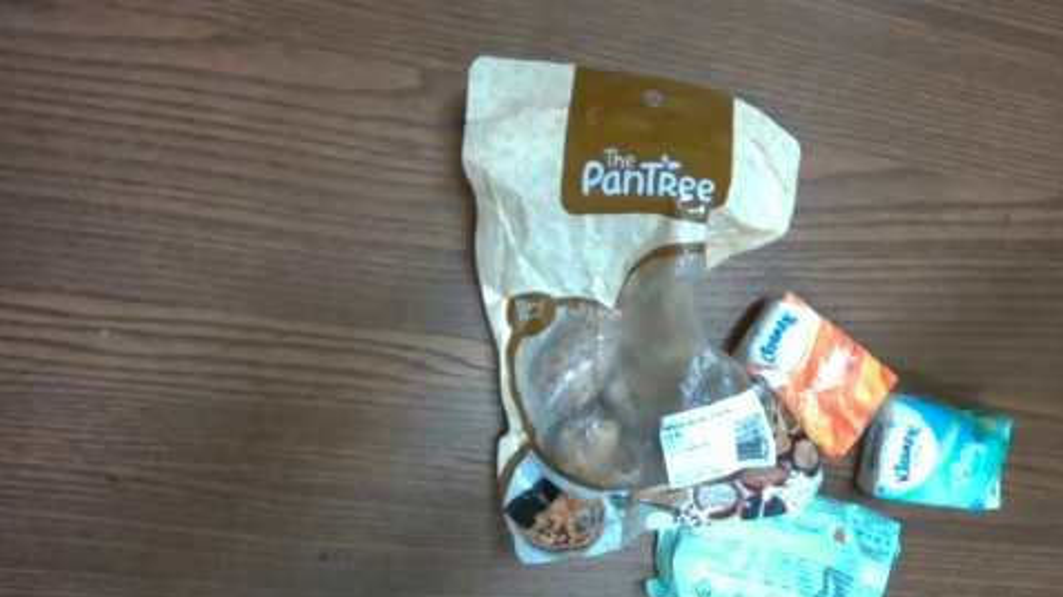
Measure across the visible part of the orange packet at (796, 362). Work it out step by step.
Actual size ≈ 7.7 cm
Edge pixels: (751, 325), (868, 421)
Apparent size = √((868 − 751)² + (421 − 325)²) = 151 px
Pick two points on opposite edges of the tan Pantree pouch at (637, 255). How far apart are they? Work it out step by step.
Actual size ≈ 19.2 cm
Edge pixels: (626, 76), (654, 525)
Apparent size = √((654 − 626)² + (525 − 76)²) = 450 px
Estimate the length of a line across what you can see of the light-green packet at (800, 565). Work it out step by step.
Actual size ≈ 10.4 cm
Edge pixels: (676, 530), (883, 589)
Apparent size = √((883 − 676)² + (589 − 530)²) = 215 px
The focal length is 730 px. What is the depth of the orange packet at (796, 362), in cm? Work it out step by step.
Depth = focal length × actual size ÷ apparent size = 730 × 7.7 ÷ 151 = 37.2 cm
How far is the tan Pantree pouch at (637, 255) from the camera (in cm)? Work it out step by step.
Depth = focal length × actual size ÷ apparent size = 730 × 19.2 ÷ 450 = 31.1 cm
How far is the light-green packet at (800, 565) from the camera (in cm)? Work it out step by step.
Depth = focal length × actual size ÷ apparent size = 730 × 10.4 ÷ 215 = 35.3 cm
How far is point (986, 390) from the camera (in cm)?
40.6
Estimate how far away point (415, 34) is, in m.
0.33
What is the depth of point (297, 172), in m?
0.32
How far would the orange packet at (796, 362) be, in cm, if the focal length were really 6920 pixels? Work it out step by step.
Depth = focal length × actual size ÷ apparent size = 6920 × 7.7 ÷ 151 = 352.9 cm
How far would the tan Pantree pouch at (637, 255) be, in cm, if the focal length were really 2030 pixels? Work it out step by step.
Depth = focal length × actual size ÷ apparent size = 2030 × 19.2 ÷ 450 = 86.6 cm
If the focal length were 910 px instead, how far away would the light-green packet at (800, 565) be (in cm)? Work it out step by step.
Depth = focal length × actual size ÷ apparent size = 910 × 10.4 ÷ 215 = 44.0 cm
